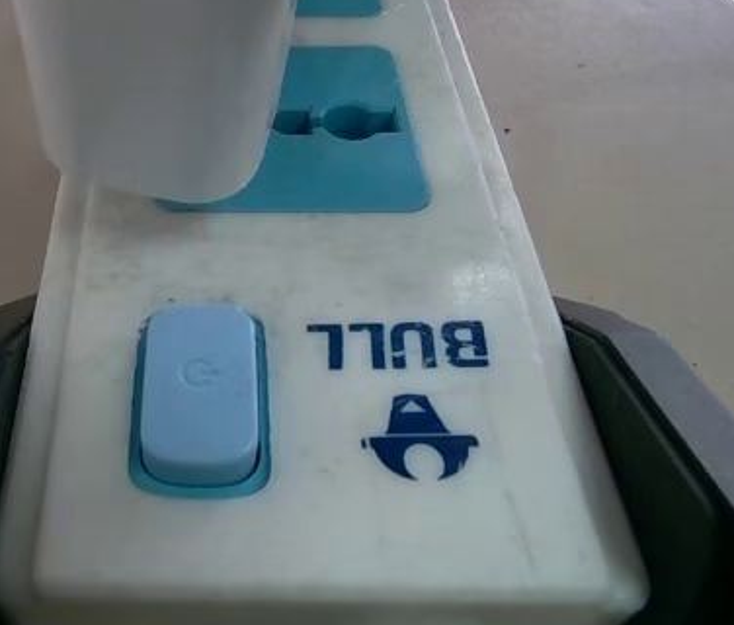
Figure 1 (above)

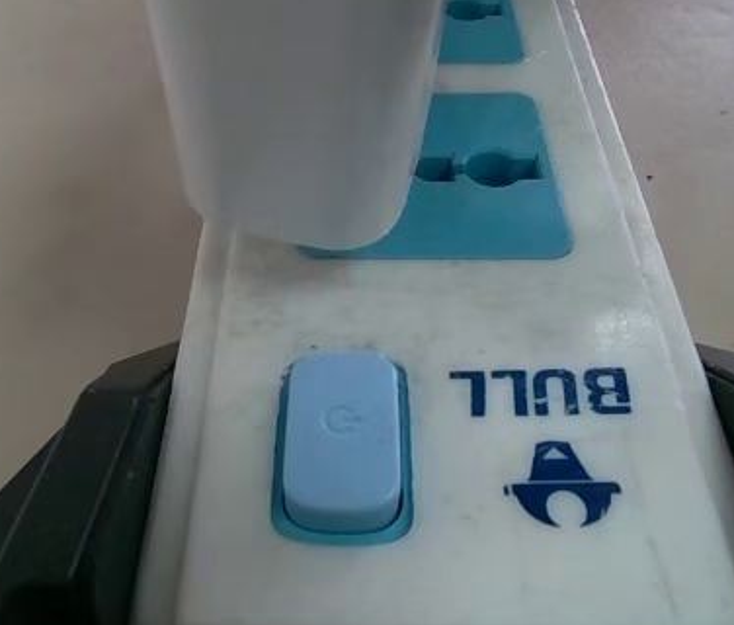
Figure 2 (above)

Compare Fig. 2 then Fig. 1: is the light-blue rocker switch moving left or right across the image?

left

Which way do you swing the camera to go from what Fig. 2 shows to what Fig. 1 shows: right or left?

right

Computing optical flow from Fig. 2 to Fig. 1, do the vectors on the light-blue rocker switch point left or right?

left

